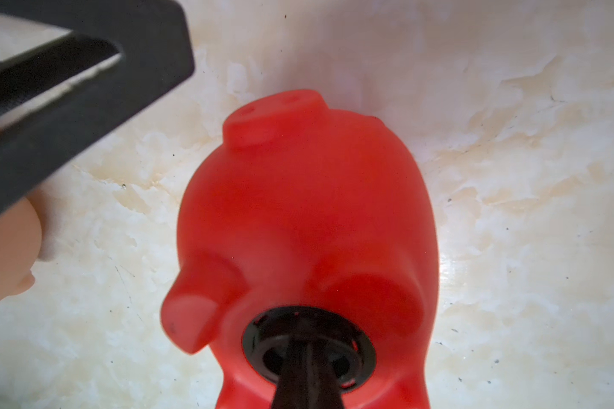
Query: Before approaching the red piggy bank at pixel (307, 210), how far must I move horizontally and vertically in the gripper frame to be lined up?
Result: 0.1 centimeters to the left / 4.6 centimeters up.
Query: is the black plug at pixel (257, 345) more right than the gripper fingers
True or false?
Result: False.
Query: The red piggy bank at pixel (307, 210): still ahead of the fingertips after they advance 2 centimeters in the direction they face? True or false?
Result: False.
